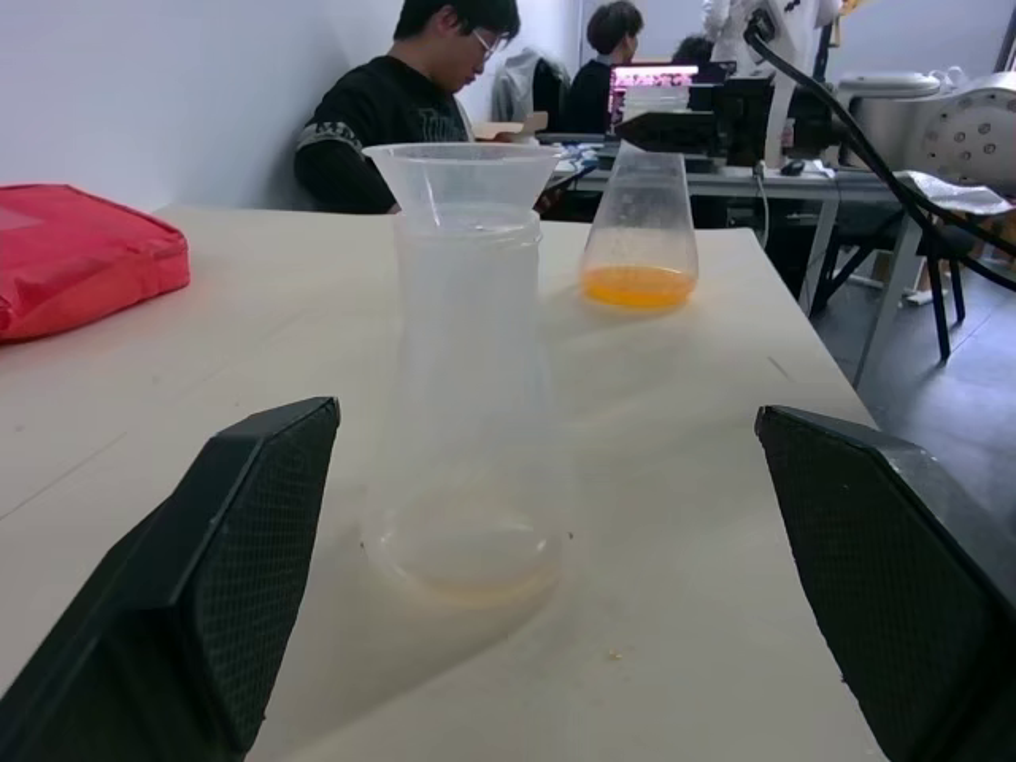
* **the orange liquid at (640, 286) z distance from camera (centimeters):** 49.0
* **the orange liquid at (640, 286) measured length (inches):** 3.5
